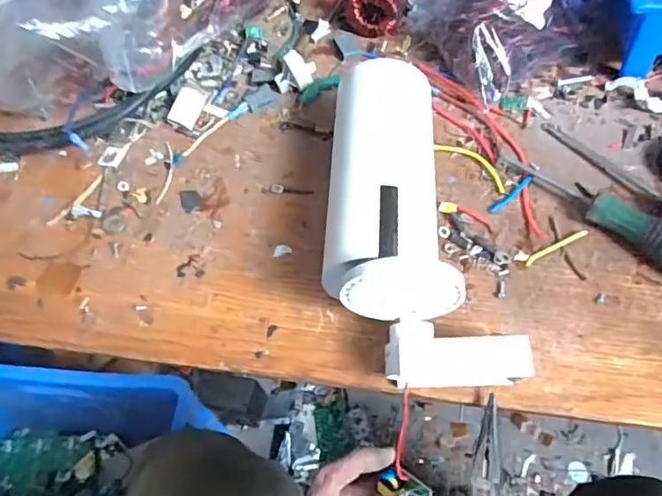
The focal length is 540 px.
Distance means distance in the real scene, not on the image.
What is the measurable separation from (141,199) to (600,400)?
0.39 meters

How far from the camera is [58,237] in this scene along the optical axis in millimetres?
450

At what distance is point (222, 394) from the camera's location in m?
1.00

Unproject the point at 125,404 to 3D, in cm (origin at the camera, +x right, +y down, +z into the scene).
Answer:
(-35.7, 27.3, 96.9)

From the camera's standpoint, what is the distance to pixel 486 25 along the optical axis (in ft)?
1.53

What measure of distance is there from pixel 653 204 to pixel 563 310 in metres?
0.13

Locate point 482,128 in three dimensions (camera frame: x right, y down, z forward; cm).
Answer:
(13.8, -10.9, 47.9)

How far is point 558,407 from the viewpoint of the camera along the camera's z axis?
357 millimetres

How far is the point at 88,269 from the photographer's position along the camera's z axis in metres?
0.43

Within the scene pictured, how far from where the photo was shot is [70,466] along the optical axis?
3.150 feet

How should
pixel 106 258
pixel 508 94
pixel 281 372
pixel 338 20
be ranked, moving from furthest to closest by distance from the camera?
pixel 338 20, pixel 508 94, pixel 106 258, pixel 281 372

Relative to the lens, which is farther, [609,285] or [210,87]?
[210,87]

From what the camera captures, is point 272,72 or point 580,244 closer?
point 580,244

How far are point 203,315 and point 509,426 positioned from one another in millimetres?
826

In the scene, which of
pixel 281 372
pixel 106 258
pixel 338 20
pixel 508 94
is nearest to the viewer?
pixel 281 372

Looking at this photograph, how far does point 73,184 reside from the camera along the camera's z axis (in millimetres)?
474

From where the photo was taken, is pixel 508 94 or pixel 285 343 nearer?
pixel 285 343

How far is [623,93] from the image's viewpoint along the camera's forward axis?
486 millimetres

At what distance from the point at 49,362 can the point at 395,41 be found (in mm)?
798

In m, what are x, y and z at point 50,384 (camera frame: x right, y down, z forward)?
(-0.392, 0.191, 0.783)

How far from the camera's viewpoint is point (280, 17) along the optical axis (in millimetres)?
581

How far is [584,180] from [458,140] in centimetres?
11.3

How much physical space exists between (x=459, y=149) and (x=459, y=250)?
4.03 inches
